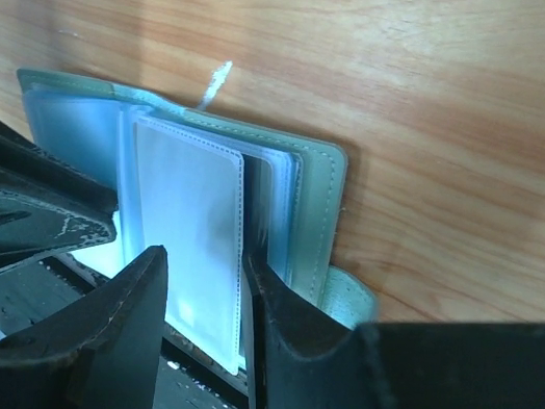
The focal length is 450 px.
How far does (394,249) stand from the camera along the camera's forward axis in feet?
0.45

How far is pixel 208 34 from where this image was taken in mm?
143

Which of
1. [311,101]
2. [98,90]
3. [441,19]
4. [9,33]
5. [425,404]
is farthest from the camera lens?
[9,33]

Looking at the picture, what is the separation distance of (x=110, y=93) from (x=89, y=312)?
0.12 meters

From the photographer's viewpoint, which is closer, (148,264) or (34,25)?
(148,264)

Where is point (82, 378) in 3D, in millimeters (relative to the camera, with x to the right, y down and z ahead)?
(-26, 24, 59)

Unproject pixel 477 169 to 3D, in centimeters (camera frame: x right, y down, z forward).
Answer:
(5.0, -0.9, 11.6)

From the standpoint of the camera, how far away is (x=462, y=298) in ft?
0.43

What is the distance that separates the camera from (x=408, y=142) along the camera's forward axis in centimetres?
12.2

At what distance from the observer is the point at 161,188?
6.44 inches

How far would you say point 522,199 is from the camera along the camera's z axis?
0.371ft

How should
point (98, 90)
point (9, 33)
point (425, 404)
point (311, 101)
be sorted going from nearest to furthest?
1. point (425, 404)
2. point (311, 101)
3. point (98, 90)
4. point (9, 33)

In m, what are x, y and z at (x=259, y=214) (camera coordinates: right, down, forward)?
(-0.005, 0.003, 0.145)

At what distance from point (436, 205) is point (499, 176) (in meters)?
0.02

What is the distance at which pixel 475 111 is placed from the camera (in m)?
0.11

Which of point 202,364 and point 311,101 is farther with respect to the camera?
point 202,364

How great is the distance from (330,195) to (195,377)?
0.460ft

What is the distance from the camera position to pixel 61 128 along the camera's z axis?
0.19 meters

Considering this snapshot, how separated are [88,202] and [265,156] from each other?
89 mm

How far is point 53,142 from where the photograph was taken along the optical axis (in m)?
0.20

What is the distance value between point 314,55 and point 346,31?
11mm

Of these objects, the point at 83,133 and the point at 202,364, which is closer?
the point at 83,133

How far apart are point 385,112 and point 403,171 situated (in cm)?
1.7
